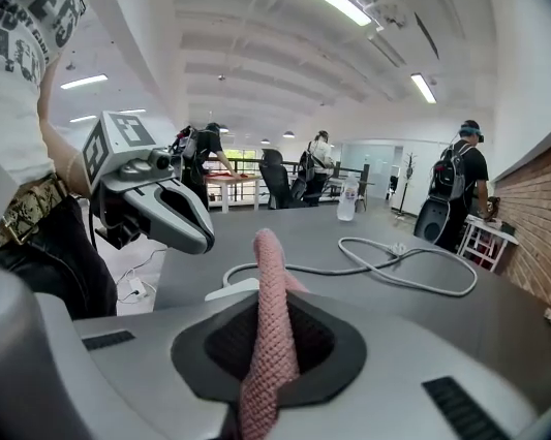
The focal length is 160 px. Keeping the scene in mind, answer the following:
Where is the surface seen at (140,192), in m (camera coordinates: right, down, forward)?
(-0.138, -0.026, 0.126)

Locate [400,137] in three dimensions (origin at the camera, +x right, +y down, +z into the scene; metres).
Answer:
(3.771, -2.416, 3.554)

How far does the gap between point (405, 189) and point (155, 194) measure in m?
5.48

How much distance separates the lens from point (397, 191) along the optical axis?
4.05 m

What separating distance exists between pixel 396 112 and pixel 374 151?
1497 millimetres

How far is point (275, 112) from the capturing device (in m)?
4.92

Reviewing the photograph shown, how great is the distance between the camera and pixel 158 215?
0.407 ft

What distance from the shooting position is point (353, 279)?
0.952 ft

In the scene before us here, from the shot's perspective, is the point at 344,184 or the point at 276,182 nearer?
the point at 344,184

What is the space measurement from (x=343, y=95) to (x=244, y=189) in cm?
433.5

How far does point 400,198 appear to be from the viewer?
399.2 cm

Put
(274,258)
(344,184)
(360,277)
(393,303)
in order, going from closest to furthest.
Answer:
(274,258) < (393,303) < (360,277) < (344,184)

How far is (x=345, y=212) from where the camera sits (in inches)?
24.50

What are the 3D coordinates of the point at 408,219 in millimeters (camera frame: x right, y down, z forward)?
(3655, 29, 3506)

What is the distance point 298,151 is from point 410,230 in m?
4.53

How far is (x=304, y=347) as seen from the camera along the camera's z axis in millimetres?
68

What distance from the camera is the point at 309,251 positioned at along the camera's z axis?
0.39m

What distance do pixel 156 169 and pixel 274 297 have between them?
0.637 ft

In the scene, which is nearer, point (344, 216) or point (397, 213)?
point (344, 216)

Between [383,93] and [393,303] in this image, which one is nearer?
[393,303]

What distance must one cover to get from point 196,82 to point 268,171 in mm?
4035

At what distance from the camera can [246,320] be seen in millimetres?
75

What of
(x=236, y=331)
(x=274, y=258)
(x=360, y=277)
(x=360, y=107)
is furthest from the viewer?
(x=360, y=107)
